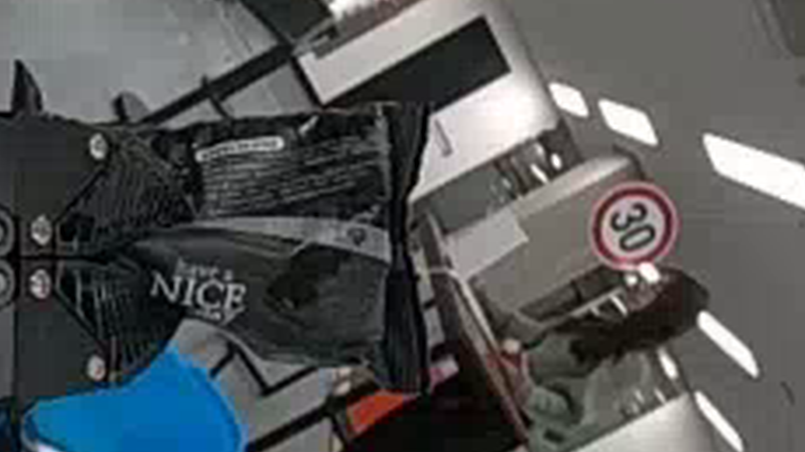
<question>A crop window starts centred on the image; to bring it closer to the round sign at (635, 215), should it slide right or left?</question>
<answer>Right.</answer>
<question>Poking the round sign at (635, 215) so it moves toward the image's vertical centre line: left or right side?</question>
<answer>Right.</answer>
